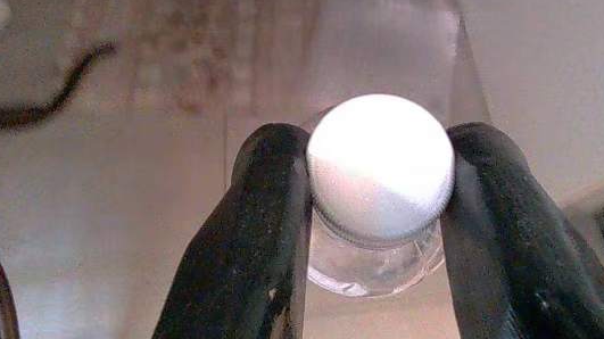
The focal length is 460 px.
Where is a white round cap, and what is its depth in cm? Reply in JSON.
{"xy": [380, 179], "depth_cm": 8.2}
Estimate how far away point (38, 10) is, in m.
0.890
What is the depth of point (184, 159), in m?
0.796
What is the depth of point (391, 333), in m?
0.691
